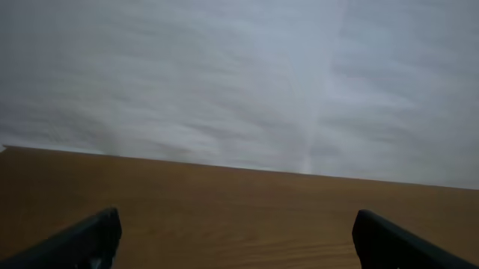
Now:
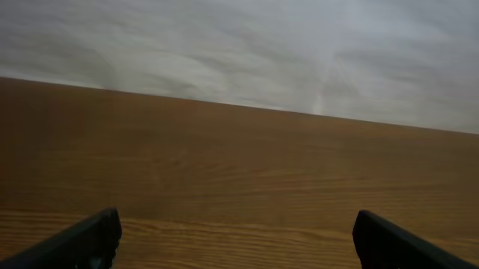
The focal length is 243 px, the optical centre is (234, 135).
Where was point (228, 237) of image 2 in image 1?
out of view
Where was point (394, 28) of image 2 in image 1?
[367, 98]
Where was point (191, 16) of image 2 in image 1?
[187, 91]
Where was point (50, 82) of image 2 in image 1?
[54, 149]
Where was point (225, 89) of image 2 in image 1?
[218, 153]
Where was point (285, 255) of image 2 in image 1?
out of view
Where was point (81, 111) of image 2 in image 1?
[81, 180]
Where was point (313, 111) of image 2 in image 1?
[302, 171]
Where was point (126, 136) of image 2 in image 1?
[123, 205]
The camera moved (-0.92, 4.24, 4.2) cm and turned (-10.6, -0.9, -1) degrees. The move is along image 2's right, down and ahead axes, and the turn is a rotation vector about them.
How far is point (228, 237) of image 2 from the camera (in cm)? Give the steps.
In image 1: out of view, so can't triangulate
Depth by eye ≈ 29.1 cm
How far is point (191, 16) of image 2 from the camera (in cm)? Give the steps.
In image 1: (187, 91)
Lens distortion: small
Corrected for the turn = (187, 91) rotated by (10.6, 0.9, 1) degrees = (190, 42)
Shift in y = 42 − 16 = 26 px
Pixels from centre = 42 − 135 = -93 px
Depth = (focal length × move down − pixels from centre × move ahead) ÷ shift = (243 × 4.24 − (-93) × 4.2) ÷ 26 = (1030.32 − (-390.6)) ÷ 26 = 1420.92 ÷ 26 = 54.7 cm
